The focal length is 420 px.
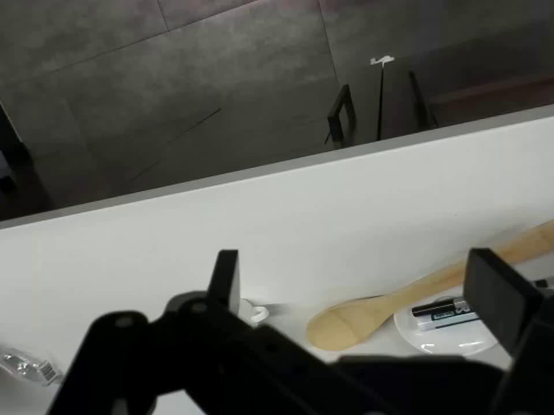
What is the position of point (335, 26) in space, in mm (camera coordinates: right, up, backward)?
(165, 511, -1200)

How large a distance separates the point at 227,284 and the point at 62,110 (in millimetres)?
1659

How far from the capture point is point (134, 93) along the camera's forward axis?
4.743ft

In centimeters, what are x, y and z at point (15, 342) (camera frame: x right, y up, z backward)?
(-44.6, -23.1, -71.9)

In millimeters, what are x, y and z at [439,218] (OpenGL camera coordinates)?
(169, -11, -442)

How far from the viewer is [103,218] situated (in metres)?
0.550

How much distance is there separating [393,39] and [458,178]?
2.918 feet

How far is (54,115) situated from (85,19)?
1.271ft

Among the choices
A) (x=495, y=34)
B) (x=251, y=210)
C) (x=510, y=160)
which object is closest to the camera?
(x=510, y=160)

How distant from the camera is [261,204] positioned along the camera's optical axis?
0.485 meters

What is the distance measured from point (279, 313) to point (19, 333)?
1.523 ft

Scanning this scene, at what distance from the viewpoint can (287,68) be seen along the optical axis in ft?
4.215

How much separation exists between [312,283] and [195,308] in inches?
16.39

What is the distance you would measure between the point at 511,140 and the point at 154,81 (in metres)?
1.246

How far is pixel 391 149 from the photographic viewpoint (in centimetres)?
42.3

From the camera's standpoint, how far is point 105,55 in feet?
4.629

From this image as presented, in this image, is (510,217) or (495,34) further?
(495,34)

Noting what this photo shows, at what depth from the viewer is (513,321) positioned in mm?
130

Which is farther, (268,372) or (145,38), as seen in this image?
(145,38)

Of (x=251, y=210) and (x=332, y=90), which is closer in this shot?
(x=251, y=210)

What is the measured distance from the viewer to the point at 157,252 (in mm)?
553

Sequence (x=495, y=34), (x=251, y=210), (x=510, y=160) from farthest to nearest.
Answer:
(x=495, y=34)
(x=251, y=210)
(x=510, y=160)

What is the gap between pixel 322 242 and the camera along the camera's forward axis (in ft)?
1.604
